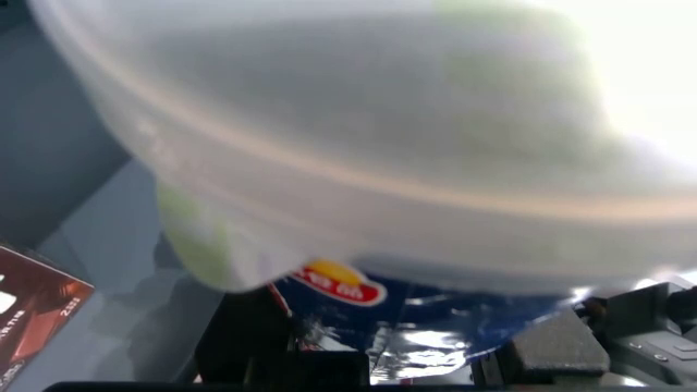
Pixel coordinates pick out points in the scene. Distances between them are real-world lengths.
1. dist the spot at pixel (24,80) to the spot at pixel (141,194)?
About 13.6 cm, straight-line.
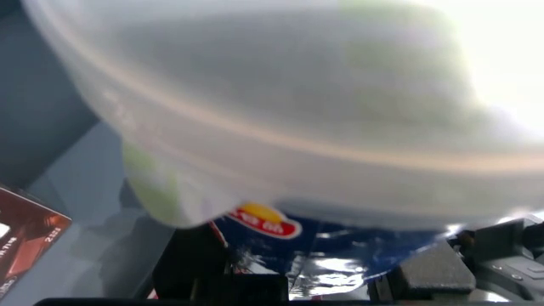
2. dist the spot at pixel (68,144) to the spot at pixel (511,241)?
About 43.1 cm, straight-line.
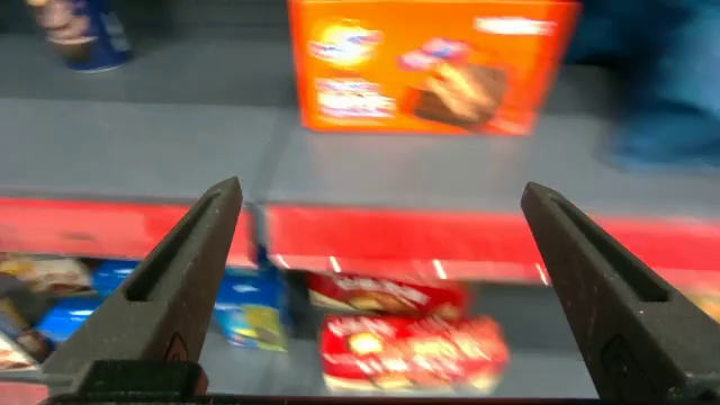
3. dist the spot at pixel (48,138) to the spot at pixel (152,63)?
About 14.6 cm, straight-line.
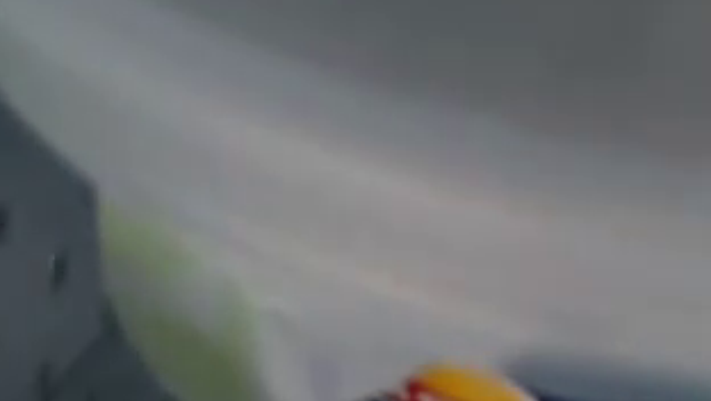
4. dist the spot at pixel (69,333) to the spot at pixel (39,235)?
About 3.8 cm, straight-line.
